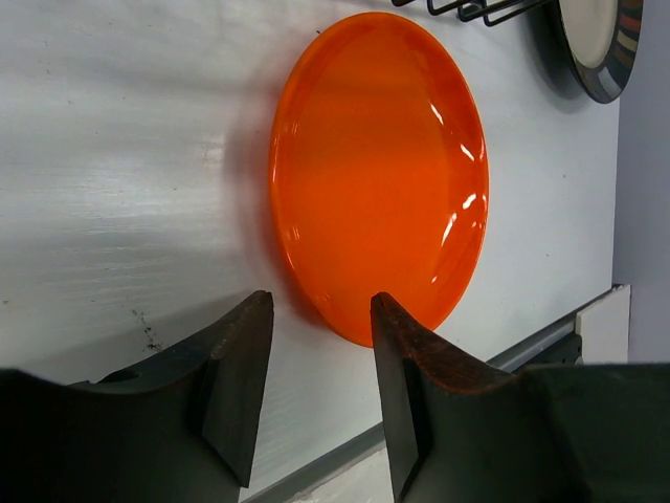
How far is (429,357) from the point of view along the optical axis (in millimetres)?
87

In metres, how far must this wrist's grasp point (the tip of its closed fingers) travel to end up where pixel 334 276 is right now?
0.039

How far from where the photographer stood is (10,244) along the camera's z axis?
0.360 feet

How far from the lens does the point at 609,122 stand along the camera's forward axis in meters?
0.444

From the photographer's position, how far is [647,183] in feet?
1.666

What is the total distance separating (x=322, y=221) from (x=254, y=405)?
0.282ft

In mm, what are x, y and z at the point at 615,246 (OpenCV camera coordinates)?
(370, -14, 542)

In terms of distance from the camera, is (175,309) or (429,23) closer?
(175,309)

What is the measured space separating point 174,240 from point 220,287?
0.081 ft

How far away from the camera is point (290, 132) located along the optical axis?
6.47 inches

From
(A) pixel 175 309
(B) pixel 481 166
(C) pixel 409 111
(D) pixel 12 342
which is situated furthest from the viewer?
(B) pixel 481 166

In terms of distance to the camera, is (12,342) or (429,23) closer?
(12,342)

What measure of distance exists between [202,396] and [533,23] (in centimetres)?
35.5

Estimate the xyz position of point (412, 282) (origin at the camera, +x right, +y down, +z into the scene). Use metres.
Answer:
(0.041, 0.014, 0.223)

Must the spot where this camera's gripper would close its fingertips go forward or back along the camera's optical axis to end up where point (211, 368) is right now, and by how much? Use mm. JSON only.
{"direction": "back", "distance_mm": 66}

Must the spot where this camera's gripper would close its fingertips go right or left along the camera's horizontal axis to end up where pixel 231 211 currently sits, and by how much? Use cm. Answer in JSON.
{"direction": "left", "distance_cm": 3.4}

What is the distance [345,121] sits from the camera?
0.184m

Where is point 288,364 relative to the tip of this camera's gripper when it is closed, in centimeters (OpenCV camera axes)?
(-1.6, 3.0, 2.8)

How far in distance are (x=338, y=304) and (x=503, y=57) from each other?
0.728ft

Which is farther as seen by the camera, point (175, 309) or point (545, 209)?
point (545, 209)

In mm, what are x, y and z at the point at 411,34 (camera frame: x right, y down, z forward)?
(35, -105, 191)

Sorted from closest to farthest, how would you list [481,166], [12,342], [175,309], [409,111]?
[12,342] → [175,309] → [409,111] → [481,166]

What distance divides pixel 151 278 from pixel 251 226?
42 mm

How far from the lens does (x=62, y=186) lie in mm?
117

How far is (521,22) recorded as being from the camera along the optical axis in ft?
0.974

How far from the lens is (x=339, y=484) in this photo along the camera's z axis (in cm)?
20.1

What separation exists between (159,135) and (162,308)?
5.8cm
